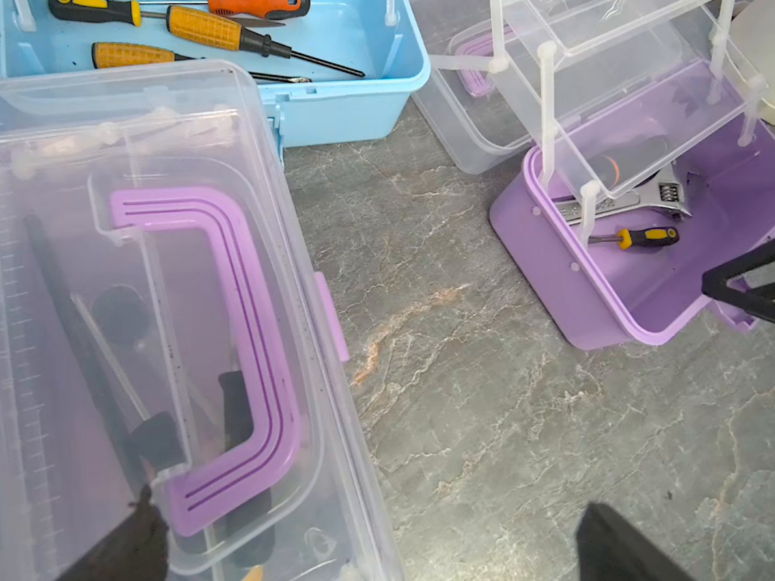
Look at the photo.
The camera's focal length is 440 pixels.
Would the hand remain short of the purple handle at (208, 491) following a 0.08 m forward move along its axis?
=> no
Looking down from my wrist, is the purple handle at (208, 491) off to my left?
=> yes
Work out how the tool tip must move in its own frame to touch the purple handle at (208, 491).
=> 0.055 m to the left, 0.045 m down, 0.047 m forward
